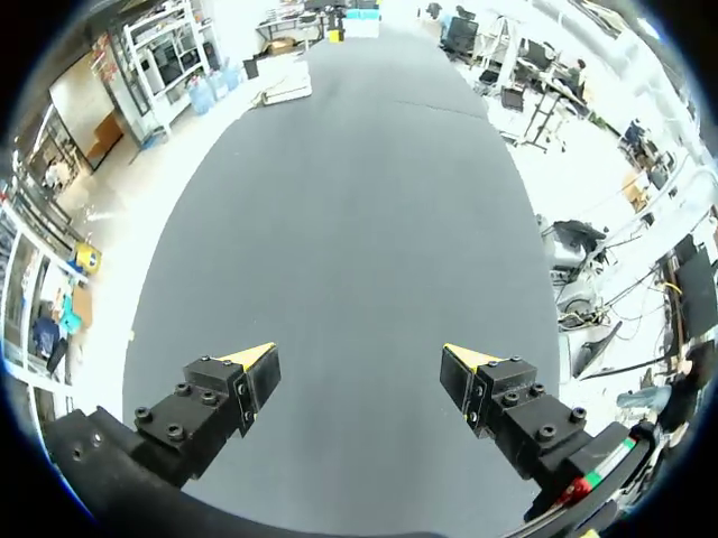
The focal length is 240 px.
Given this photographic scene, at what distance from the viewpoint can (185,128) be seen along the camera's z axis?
82.21 inches

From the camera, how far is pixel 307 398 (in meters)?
0.24

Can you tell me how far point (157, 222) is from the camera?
1.46 metres

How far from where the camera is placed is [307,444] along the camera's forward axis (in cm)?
21.2

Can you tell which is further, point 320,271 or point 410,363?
point 320,271

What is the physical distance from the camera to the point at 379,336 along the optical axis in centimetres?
26.8

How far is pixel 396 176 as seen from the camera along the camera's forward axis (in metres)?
0.37

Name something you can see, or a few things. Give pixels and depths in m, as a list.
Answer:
- handbag (283, 83): 0.486 m

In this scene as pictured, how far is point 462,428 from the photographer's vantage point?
0.21m

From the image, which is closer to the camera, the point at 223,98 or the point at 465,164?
the point at 465,164

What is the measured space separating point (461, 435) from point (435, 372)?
0.09m

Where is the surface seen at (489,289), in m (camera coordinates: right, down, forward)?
(0.178, 0.031, 0.287)

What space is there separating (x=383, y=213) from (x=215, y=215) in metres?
0.28

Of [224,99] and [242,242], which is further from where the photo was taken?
[224,99]

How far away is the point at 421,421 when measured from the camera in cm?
22.2

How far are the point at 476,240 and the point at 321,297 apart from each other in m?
0.23

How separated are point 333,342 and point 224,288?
6.75 inches

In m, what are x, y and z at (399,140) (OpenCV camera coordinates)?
(0.081, -0.251, 0.419)
